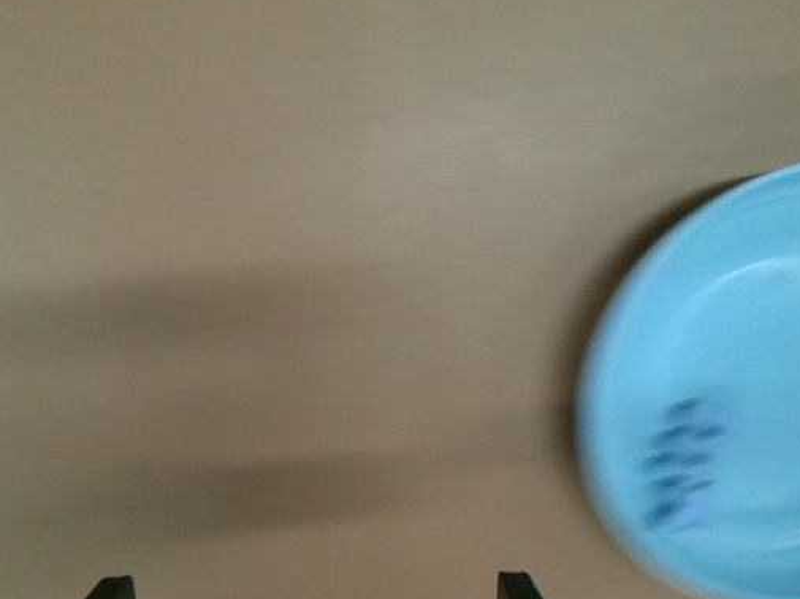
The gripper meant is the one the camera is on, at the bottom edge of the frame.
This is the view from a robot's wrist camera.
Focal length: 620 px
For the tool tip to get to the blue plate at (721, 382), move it 177 mm to the right, 37 mm up and 115 mm forward.
